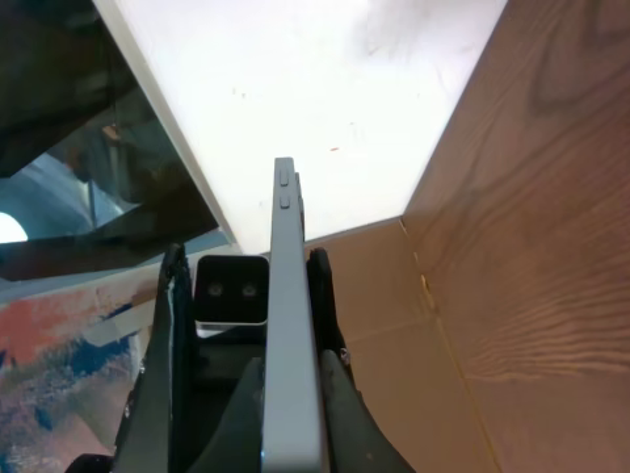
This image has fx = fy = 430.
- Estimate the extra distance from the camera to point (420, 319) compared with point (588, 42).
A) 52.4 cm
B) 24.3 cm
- A) 52.4 cm
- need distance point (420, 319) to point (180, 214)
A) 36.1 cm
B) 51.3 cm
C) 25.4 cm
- B) 51.3 cm
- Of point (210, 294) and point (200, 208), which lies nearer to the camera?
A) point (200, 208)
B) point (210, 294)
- B) point (210, 294)
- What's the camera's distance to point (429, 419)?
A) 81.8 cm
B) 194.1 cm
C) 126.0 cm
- A) 81.8 cm
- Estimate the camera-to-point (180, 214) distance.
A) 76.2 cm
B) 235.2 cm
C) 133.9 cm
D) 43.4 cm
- A) 76.2 cm
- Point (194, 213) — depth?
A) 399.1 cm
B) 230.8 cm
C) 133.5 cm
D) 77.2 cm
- D) 77.2 cm
